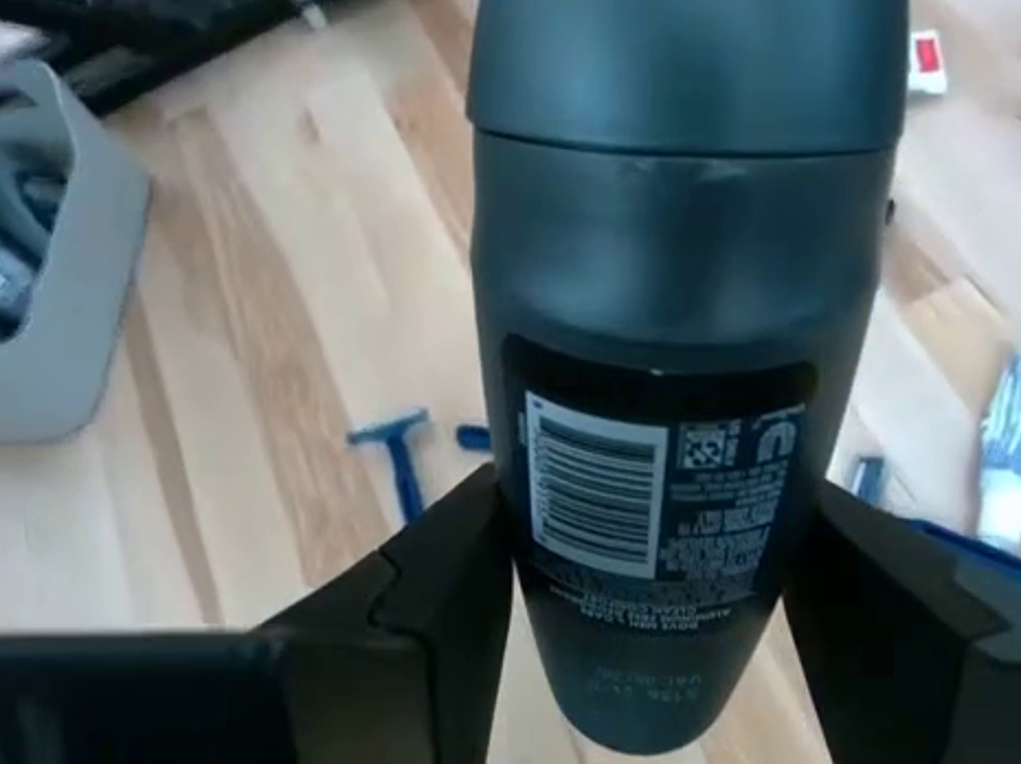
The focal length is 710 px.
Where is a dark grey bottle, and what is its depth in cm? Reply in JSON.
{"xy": [686, 304], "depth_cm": 6.2}
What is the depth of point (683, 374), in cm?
6.4
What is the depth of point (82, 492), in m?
0.379
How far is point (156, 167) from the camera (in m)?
0.455
